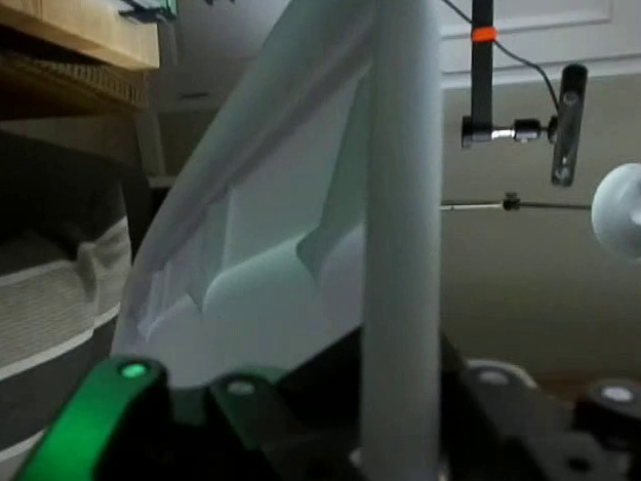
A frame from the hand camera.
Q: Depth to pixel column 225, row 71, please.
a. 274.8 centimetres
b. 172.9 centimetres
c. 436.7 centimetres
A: a
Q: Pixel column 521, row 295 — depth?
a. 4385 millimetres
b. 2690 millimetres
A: b
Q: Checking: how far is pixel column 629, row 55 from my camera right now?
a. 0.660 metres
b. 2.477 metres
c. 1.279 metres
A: b
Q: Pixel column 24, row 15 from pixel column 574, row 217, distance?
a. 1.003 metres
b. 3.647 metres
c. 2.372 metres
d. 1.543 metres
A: c
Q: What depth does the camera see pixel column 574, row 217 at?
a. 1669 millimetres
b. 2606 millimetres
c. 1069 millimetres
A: b
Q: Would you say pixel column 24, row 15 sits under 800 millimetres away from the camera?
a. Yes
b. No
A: a
